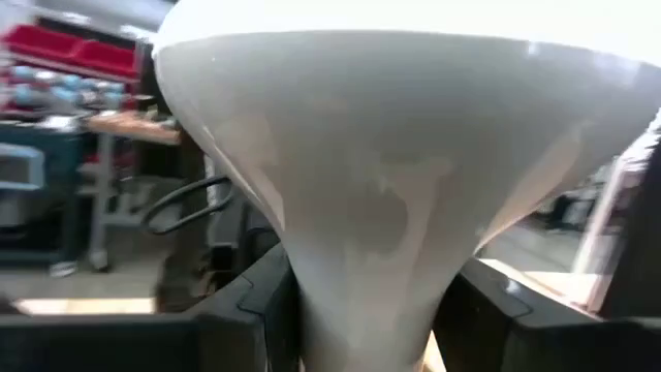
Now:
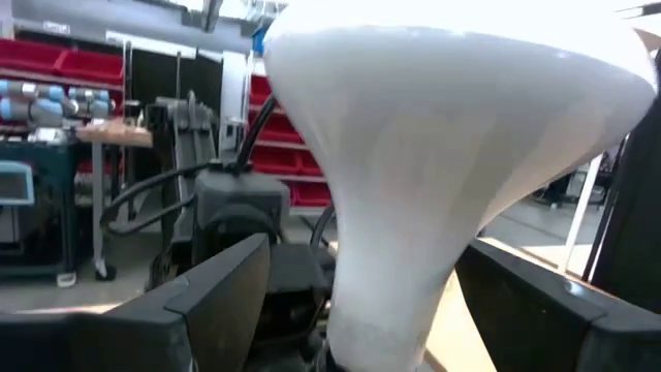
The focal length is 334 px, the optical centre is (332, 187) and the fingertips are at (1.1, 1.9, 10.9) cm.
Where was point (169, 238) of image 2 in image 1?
[202, 240]
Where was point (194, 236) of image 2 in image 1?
[238, 242]
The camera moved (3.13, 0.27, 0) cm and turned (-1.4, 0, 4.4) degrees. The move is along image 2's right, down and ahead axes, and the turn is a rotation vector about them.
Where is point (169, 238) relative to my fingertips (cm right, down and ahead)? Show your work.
Match in image 1: (202, 240)
Lens distortion: small
With the camera's turn undone = (202, 240) rotated by (1.4, 0, -4.4) degrees = (207, 241)
Disparity in x = 207 - 169 = 38 px
Pixels from centre = 207 - 332 = -125 px
Depth = (focal length × move right - pixels from centre × move ahead) / disparity = (334 × 3.13 - (-125) × 0) / 38 = (1045.42 - 0) / 38 = 1045.42 / 38 = 27.5 cm
Right of the camera = (x - centre x) × depth / focal length = (169 - 332) × 27.5 / 334 = -13.4 cm
Down from the camera = (y - centre y) × depth / focal length = (238 - 187) × 27.5 / 334 = 4.2 cm
From the fingertips = (right, down, depth) - fingertips = (-13.4, 4.2, 27.5) - (1.1, 1.9, 10.9) = (-14.5, 2.3, 16.6) cm
Would closing now pinch that exact spot? no
